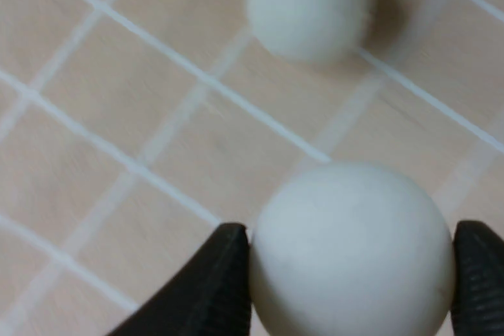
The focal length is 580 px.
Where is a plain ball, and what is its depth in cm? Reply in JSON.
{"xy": [353, 257], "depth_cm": 10.0}
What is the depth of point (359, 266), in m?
0.10
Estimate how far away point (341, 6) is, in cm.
16.8
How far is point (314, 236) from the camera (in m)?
0.10
